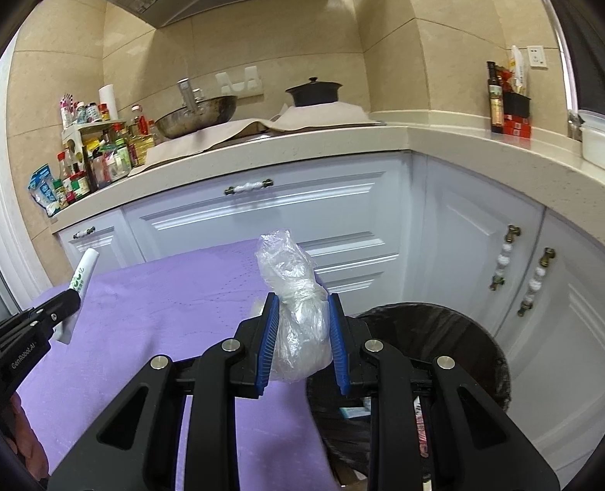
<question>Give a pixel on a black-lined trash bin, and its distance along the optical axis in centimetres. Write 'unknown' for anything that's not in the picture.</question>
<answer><458, 340>, 29.2 centimetres</answer>
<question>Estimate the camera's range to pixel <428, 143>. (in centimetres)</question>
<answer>roughly 42.5 centimetres</answer>
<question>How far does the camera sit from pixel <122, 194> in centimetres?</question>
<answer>roughly 50.2 centimetres</answer>
